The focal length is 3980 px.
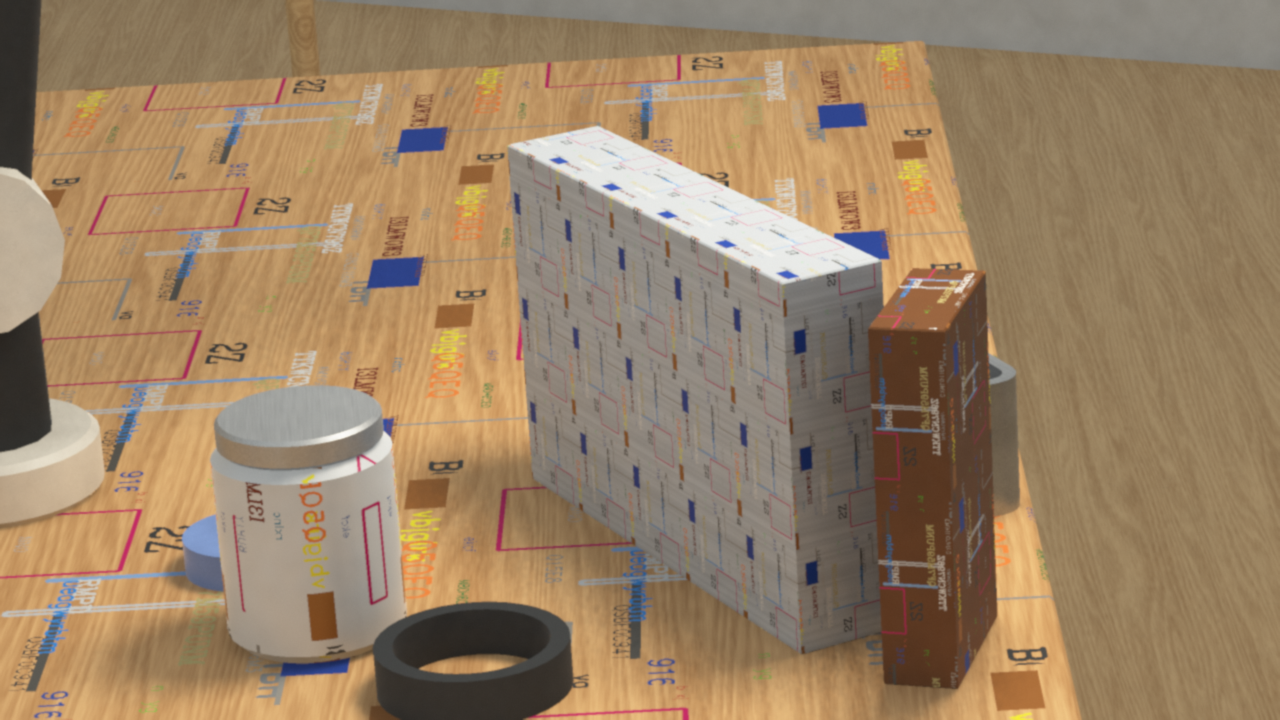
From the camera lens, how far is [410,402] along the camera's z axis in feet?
7.52

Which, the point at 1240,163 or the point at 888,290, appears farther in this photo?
the point at 1240,163

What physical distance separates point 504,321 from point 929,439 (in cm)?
62.4

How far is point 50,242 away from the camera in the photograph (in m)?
2.11

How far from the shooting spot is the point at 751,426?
191.7 centimetres

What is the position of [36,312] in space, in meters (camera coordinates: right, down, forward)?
(-0.321, -0.025, 2.121)

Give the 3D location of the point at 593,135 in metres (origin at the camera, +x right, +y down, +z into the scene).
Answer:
(-0.025, -0.119, 2.106)

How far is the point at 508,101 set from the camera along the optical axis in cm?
287.5

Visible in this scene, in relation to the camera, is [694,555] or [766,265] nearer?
[766,265]

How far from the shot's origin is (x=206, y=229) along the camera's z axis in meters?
2.63

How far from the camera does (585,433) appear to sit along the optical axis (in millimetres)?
2089

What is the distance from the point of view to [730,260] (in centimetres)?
189.9

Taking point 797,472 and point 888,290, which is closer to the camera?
point 797,472

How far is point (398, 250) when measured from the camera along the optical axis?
8.402 ft

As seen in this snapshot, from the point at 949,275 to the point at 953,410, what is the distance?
0.263 feet

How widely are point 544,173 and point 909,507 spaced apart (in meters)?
0.32

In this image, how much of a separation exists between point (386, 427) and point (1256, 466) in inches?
81.95

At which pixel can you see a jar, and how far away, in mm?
(307,523), 1918 mm
